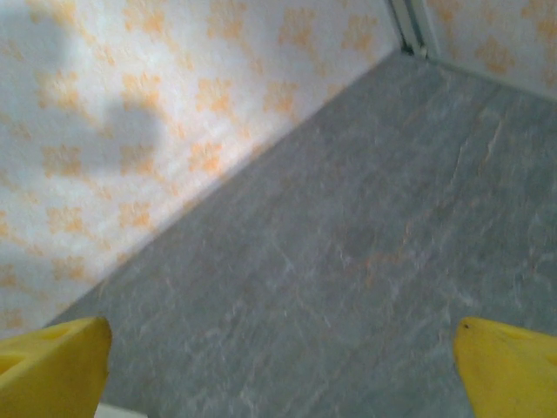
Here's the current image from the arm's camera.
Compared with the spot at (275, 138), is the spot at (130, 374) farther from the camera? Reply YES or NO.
NO
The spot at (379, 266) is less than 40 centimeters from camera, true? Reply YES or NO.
YES
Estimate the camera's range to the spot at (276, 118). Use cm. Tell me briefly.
51.0 centimeters or so.
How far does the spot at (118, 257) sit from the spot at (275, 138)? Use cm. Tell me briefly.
About 31.7 centimeters, straight-line.
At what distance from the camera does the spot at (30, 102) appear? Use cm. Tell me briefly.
I'd say 40.3 centimeters.
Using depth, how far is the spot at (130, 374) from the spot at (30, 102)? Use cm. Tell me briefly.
Somewhere around 33.8 centimeters.
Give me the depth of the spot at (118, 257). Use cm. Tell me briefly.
54.8 centimeters from the camera.
